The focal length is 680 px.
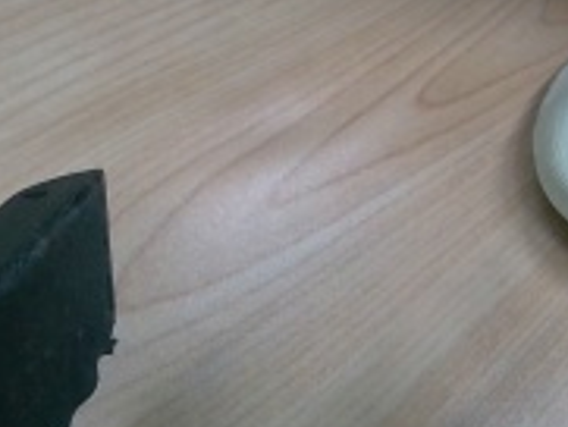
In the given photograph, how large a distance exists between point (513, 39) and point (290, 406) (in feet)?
0.411

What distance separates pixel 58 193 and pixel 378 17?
12.3 centimetres

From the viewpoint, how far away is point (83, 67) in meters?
0.158

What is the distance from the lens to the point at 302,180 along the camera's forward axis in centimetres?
14.9

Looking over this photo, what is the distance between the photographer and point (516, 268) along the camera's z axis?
0.145 metres

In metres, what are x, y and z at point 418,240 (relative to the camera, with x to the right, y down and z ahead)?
(0.029, 0.006, 0.145)

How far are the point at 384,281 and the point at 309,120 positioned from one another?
44mm

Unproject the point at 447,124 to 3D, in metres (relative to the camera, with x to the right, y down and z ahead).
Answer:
(0.040, -0.022, 0.166)

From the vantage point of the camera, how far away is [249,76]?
0.540 feet

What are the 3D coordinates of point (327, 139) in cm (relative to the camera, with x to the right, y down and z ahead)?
(1.0, -1.7, 15.7)

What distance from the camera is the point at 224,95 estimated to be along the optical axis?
0.160 metres

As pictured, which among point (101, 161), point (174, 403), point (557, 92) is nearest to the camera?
point (174, 403)

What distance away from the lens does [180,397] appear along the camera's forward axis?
0.119 m

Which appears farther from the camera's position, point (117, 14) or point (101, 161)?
point (117, 14)

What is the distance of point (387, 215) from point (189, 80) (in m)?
0.057

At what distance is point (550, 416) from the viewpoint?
0.127 meters

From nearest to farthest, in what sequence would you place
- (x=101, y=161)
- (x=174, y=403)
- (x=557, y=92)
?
(x=174, y=403)
(x=101, y=161)
(x=557, y=92)

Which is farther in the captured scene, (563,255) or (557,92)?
(557,92)

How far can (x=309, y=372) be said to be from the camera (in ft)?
0.410

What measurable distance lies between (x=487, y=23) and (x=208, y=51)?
0.268ft

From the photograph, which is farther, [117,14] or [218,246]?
[117,14]

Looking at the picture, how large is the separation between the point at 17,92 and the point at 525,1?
0.477 feet

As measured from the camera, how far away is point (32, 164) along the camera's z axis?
0.141 m
